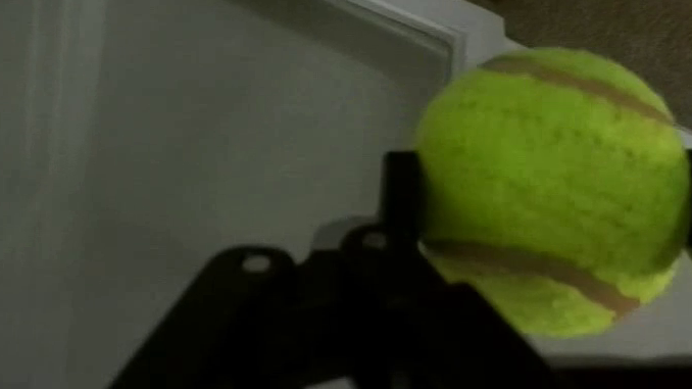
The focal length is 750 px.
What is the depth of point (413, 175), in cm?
15.0
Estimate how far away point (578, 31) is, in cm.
96.1
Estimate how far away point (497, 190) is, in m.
0.144
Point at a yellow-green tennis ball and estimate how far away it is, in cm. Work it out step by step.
Pixel: (549, 145)
Edges: (547, 49), (563, 336)
Apparent span = sqrt((563 - 547)^2 + (336 - 49)^2) = 287 px
Physical span ≈ 6.0 cm
Depth = focal length * physical span / apparent span = 750 * 6.0 / 287 = 15.7 cm
